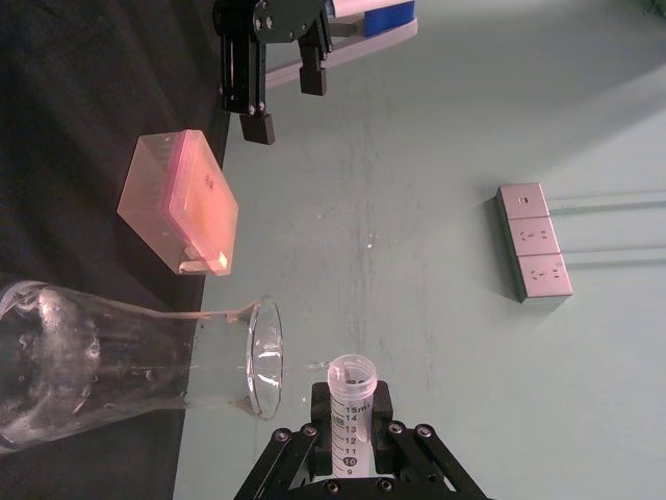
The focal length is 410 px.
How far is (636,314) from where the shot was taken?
0.755 metres

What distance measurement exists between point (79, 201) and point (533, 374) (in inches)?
29.06

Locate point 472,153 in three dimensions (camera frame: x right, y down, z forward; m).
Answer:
(0.327, -0.225, 0.944)

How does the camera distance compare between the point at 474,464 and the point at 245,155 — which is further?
the point at 245,155

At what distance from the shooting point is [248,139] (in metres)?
0.254

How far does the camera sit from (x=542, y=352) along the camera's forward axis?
73.9 cm

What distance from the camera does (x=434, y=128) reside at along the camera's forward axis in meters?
0.986

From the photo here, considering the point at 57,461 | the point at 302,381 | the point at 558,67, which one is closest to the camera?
the point at 57,461

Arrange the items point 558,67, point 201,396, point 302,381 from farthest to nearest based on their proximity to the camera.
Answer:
point 558,67, point 302,381, point 201,396

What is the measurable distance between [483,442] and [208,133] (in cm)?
64.0

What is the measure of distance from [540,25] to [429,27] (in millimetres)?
300

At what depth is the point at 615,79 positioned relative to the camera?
1.007m

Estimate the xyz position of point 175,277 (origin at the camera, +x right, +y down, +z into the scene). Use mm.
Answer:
(-153, 26, 400)

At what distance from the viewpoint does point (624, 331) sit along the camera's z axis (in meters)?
0.743

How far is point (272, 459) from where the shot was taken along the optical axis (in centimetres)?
12.0

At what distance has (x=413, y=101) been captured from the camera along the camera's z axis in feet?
3.382

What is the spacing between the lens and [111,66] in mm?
308

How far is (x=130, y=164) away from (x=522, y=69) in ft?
3.451

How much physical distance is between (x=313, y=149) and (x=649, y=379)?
2.649ft

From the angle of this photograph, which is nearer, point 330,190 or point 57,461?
point 57,461

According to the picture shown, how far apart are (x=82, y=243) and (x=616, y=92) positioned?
1.184 meters

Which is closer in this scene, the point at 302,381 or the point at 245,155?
the point at 302,381

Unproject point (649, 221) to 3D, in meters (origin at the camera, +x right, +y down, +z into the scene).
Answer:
(0.654, -0.061, 0.835)
